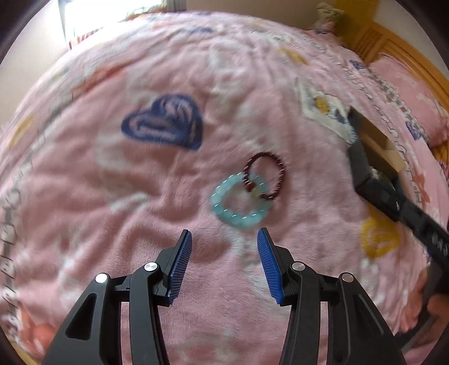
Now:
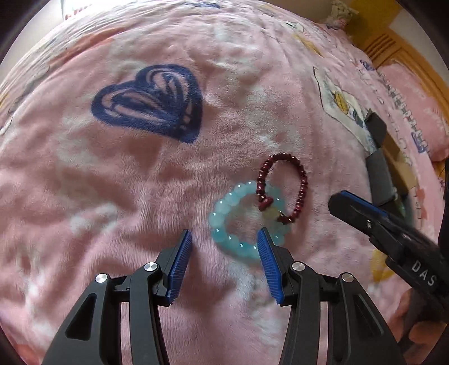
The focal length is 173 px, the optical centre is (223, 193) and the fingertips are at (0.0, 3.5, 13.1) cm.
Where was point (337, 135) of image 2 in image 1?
[313, 133]
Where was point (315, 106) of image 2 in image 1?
[291, 113]
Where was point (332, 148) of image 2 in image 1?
[307, 144]
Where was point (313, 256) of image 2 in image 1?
[295, 227]
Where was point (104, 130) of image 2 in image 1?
[134, 144]
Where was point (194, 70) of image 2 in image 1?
[195, 96]
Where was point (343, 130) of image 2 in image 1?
[320, 128]
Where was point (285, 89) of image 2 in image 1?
[266, 103]
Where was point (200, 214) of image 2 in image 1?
[205, 196]
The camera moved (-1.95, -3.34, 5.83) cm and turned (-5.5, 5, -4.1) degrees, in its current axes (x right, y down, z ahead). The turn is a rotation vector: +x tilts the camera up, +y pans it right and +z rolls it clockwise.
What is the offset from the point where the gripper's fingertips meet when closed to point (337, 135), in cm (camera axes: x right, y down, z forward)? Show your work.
In image 1: (313, 133)
Lens distortion: too large to triangulate
Depth by eye ~ 18.5 cm
Right of the camera ~ 15.3 cm
Down from the camera ~ -7.8 cm
From the fingertips = (right, down, depth) - fingertips = (15.3, -7.8, 18.5) - (0.0, 3.5, 13.1) = (15.3, -11.3, 5.4) cm
Between the fingers? no
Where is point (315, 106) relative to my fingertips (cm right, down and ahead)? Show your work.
In image 1: (291, 113)
Lens distortion: too large to triangulate
Depth by eye ~ 19.0 cm
Right of the camera ~ 12.5 cm
Down from the camera ~ -11.9 cm
From the fingertips = (right, down, depth) - fingertips = (12.5, -11.9, 19.0) - (0.0, 3.5, 13.1) = (12.5, -15.4, 5.9) cm
Between the fingers? no
